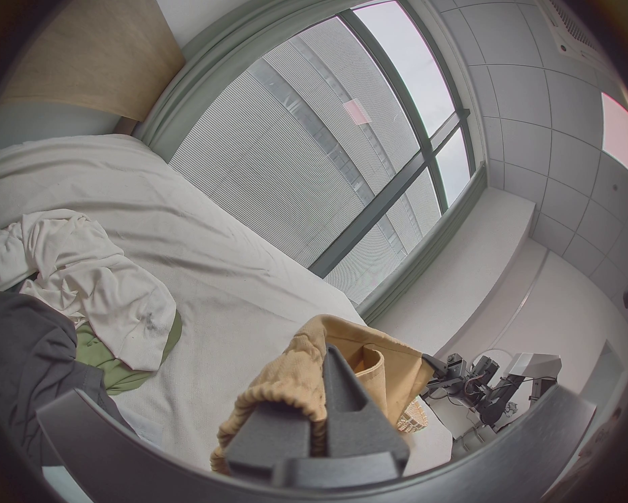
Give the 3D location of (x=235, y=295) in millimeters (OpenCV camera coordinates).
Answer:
(-207, 116, 431)

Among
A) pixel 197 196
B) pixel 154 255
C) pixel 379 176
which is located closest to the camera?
pixel 154 255

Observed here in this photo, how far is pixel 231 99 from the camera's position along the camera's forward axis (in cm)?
75.0

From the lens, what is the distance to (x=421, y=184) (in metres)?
1.506

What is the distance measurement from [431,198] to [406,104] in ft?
3.251

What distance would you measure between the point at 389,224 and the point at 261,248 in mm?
1185

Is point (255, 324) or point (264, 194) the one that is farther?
point (264, 194)

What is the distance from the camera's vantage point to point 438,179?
5.217 feet

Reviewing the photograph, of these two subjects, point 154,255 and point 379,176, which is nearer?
point 154,255

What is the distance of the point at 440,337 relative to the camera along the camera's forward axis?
1471 mm

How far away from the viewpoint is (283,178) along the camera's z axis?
1.101 metres

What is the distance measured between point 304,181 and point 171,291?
1.082 metres

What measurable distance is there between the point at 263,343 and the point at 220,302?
5.41 inches

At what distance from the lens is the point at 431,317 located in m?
1.633

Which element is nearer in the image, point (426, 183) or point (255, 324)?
point (255, 324)

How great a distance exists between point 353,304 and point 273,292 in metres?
1.421

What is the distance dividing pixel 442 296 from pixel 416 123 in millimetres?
1796

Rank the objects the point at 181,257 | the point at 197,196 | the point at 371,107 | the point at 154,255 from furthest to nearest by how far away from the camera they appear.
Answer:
1. the point at 371,107
2. the point at 197,196
3. the point at 181,257
4. the point at 154,255

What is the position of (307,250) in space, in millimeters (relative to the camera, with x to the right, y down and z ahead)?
(-53, -5, 1447)

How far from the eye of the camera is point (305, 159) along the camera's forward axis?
3.613ft

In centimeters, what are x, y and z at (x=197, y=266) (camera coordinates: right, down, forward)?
(-29.3, 3.8, 38.8)

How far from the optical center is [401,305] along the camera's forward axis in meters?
1.917

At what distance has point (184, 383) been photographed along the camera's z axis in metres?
0.170
